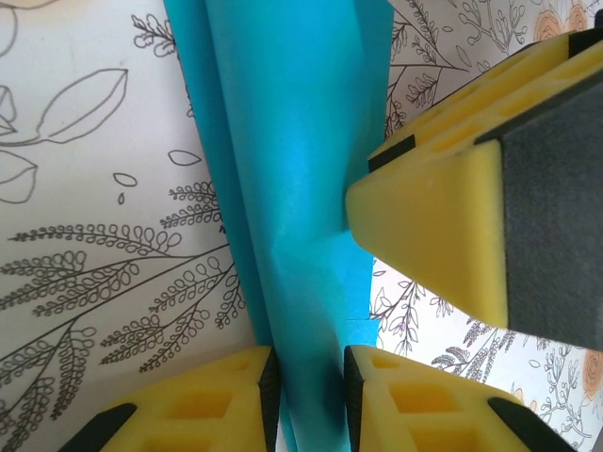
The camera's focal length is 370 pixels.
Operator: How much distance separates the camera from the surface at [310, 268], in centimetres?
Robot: roughly 9 cm
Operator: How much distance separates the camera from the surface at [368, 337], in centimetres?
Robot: roughly 11 cm
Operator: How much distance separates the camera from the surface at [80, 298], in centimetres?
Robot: roughly 7 cm
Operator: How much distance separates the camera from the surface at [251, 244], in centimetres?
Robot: roughly 9 cm
